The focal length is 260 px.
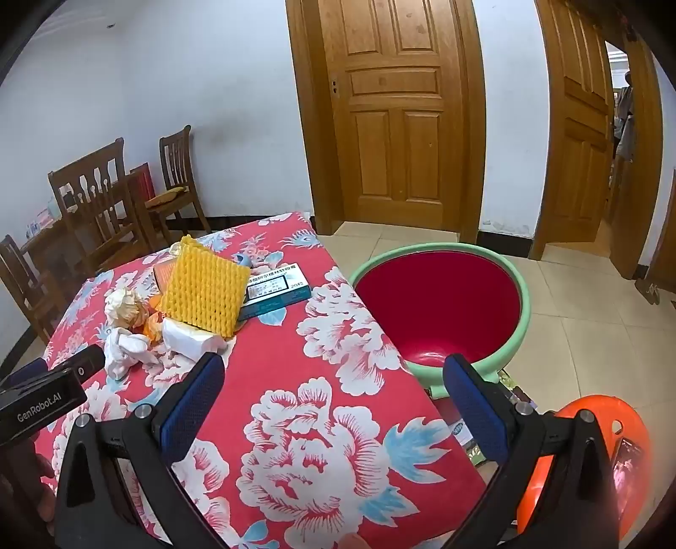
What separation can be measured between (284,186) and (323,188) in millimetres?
283

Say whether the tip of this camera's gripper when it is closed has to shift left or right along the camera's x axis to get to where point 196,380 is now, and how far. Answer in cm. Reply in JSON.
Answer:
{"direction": "left", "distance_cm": 5.3}

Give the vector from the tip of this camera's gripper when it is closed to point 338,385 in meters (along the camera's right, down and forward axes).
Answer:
(0.001, 0.048, 0.068)

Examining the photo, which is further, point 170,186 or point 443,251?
point 170,186

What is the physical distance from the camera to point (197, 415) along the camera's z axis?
0.075 m

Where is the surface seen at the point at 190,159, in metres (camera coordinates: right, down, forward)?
(-1.144, -0.950, 1.656)

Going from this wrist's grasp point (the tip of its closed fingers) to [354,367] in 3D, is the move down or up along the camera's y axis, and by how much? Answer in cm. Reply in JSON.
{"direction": "down", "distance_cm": 3.7}

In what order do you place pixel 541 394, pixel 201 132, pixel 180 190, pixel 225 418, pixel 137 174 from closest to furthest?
1. pixel 225 418
2. pixel 541 394
3. pixel 137 174
4. pixel 201 132
5. pixel 180 190

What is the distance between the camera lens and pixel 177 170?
1618 mm

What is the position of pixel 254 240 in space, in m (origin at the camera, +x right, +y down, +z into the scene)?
(-0.142, -0.068, 0.437)

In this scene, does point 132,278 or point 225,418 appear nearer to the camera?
point 225,418

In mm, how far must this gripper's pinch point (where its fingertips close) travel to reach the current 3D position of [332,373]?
89

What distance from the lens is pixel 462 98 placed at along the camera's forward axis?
103.9 cm

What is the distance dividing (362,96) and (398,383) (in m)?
1.565

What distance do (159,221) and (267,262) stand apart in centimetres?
155.6

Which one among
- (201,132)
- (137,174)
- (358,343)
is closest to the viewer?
(358,343)

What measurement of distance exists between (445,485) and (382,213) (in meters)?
1.651

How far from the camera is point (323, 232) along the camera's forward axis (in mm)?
1655

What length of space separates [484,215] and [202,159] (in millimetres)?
1936

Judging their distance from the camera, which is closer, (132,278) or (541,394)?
(132,278)

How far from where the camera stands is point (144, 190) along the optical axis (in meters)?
1.791

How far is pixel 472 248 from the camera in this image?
0.360m

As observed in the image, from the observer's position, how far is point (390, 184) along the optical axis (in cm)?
152.3

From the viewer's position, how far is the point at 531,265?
1161 mm

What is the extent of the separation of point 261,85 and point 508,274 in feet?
5.265

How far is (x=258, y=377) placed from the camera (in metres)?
0.209

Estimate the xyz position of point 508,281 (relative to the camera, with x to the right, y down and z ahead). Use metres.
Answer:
(0.237, 0.002, 0.300)
